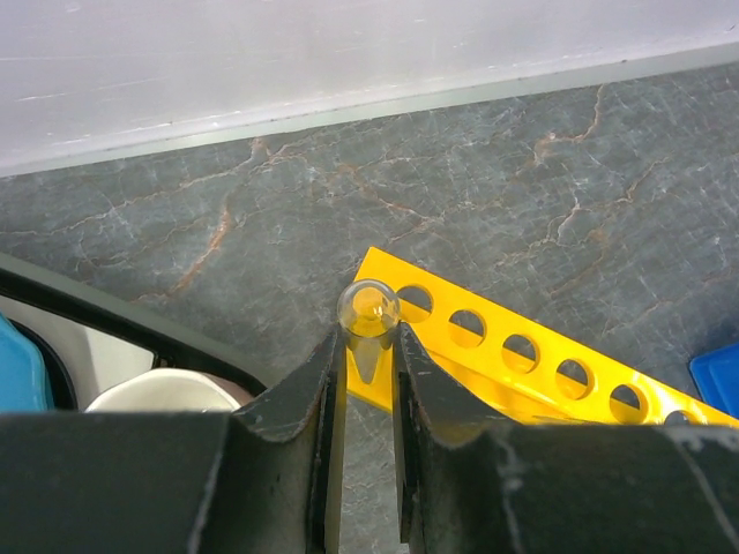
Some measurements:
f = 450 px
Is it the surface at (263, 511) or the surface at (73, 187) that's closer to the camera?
The surface at (263, 511).
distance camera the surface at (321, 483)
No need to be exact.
~7 cm.
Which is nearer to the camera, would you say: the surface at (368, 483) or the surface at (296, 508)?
The surface at (296, 508).
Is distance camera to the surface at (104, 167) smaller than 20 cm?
No.
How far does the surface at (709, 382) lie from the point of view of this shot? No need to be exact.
~33 cm.
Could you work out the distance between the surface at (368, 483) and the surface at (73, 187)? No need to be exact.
~31 cm.
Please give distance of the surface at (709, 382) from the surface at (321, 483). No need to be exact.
~37 cm.
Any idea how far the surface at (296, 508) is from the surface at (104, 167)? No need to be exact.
~36 cm.
